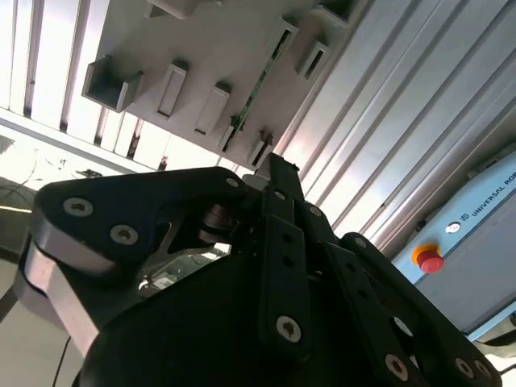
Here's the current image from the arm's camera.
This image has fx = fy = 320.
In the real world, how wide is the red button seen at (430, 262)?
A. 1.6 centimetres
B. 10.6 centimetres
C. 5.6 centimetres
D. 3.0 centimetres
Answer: D
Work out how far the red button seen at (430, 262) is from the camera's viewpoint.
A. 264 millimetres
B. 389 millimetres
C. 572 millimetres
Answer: B
